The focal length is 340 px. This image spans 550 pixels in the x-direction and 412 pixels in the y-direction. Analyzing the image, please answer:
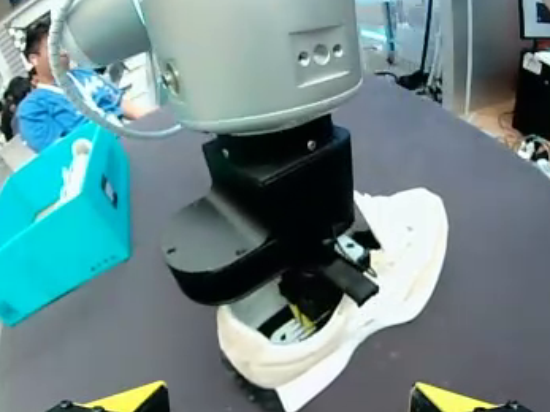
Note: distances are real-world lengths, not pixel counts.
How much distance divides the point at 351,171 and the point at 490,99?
2.332 m

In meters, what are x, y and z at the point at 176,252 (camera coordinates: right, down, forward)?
(-0.053, 0.024, 0.175)

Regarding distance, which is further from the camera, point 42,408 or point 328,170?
point 42,408

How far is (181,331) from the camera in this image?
366 millimetres

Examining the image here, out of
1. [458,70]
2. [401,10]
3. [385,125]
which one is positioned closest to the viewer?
[385,125]

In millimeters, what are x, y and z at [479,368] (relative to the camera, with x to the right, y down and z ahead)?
(195, 147, 248)

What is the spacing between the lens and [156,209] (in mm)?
568

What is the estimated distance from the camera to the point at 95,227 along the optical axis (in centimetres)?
43.6

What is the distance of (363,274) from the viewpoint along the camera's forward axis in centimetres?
19.0

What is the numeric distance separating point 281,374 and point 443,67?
2174mm

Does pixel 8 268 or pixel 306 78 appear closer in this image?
pixel 306 78

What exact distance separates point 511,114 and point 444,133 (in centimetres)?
199.7

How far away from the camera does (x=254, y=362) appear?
0.228 meters

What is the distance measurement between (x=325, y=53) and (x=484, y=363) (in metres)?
0.302

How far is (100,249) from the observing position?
459mm

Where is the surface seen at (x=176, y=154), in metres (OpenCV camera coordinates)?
(-0.213, -0.117, 0.708)

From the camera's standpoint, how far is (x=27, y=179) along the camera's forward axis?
668 mm

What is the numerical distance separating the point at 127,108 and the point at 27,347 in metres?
1.429

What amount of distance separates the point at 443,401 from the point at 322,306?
172 mm

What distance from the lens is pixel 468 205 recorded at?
15.92 inches

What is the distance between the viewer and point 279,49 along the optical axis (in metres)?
0.116

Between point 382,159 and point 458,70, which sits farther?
point 458,70

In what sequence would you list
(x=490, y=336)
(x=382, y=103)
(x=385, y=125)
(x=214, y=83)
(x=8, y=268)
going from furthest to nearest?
(x=382, y=103), (x=385, y=125), (x=8, y=268), (x=490, y=336), (x=214, y=83)
